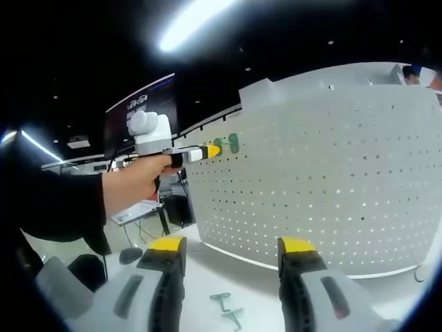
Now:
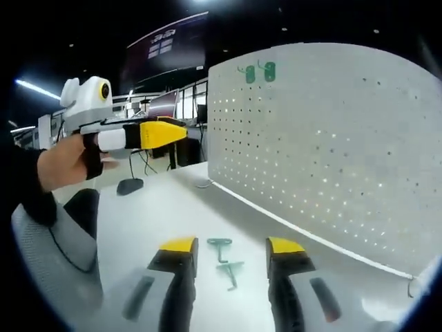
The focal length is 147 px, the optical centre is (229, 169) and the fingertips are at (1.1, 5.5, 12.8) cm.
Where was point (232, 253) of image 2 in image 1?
[233, 303]
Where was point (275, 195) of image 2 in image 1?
[269, 242]
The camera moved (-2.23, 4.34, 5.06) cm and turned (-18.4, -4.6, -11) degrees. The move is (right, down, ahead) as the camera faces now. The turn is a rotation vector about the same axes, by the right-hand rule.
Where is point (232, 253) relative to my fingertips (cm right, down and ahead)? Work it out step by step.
Match in image 1: (233, 303)
Lens distortion: too large to triangulate
Estimated depth: about 22.3 cm
Right of the camera: about 0.5 cm
Down from the camera: about 14.5 cm
Offset = (right, down, depth) - fingertips = (0.5, 14.5, 22.3) - (1.1, 5.5, 12.8) = (-0.6, 9.0, 9.5) cm
Between the fingers? no
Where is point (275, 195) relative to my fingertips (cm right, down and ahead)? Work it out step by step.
Match in image 1: (269, 242)
Lens distortion: too large to triangulate
Estimated depth: about 30.0 cm
Right of the camera: about 9.9 cm
Down from the camera: about 5.5 cm
Offset = (right, down, depth) - fingertips = (9.9, 5.5, 30.0) - (1.1, 5.5, 12.8) = (8.8, 0.0, 17.2) cm
Between the fingers? no
